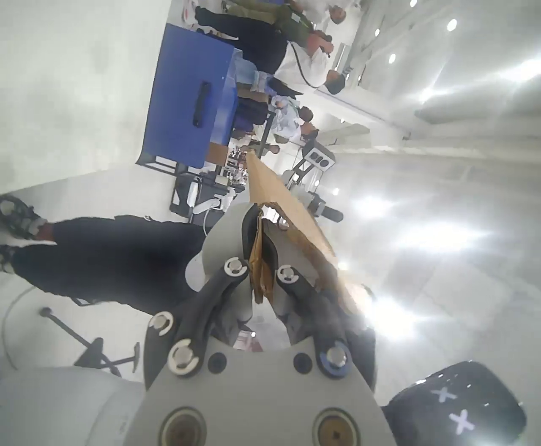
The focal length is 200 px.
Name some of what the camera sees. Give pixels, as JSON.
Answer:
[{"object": "carton", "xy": [291, 206]}]

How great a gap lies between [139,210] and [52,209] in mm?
1146

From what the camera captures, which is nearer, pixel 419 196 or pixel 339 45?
pixel 419 196

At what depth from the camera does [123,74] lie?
1.249 feet

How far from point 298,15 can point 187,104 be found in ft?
10.04

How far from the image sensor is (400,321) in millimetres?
4616

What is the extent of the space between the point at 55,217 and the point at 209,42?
1.27m

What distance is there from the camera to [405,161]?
508.2 centimetres

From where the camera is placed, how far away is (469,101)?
3591mm

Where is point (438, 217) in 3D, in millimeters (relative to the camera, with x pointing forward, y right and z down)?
(4244, 3827, -119)

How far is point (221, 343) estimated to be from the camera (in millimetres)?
65

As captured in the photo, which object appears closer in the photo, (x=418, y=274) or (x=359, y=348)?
(x=359, y=348)

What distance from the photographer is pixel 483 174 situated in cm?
357.6

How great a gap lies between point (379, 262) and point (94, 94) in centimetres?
591.0

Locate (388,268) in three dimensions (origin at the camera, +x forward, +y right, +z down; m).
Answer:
(4.875, 3.082, 1.119)

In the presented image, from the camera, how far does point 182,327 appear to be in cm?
6.8

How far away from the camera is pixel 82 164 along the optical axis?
35.3 centimetres

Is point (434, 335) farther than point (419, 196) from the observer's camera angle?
No
